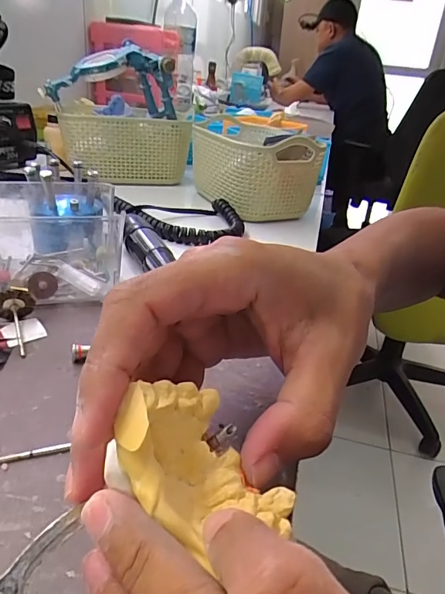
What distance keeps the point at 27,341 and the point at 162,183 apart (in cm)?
37.6

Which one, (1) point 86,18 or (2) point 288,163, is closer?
(2) point 288,163

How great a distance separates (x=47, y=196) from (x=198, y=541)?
0.975 feet

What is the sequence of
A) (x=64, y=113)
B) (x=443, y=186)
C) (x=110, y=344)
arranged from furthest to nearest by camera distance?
(x=443, y=186)
(x=64, y=113)
(x=110, y=344)

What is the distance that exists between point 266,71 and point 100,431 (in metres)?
2.397

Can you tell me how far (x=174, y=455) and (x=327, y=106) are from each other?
2383 mm

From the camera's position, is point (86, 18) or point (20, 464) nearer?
point (20, 464)

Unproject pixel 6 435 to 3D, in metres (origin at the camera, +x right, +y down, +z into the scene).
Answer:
(-0.094, 0.060, 0.188)

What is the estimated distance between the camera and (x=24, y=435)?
7.45 inches

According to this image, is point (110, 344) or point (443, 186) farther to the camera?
point (443, 186)

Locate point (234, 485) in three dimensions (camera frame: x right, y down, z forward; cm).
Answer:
(0.4, 5.8, 13.3)

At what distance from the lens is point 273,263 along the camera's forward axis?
15.7 cm

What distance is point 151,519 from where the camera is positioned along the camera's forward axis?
0.388 feet

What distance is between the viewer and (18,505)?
6.32 inches

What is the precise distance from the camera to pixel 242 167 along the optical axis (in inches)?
17.62

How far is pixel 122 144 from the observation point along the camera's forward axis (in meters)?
0.539

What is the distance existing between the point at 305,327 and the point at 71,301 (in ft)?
0.601

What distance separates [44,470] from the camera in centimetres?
17.5

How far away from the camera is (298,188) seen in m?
0.474

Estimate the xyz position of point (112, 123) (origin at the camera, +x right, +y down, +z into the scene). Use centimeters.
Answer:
(-13.4, -21.1, 52.2)

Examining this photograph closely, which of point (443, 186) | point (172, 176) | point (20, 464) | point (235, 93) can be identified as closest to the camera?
point (20, 464)

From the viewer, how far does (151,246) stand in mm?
332

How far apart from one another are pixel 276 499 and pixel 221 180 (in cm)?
40.2
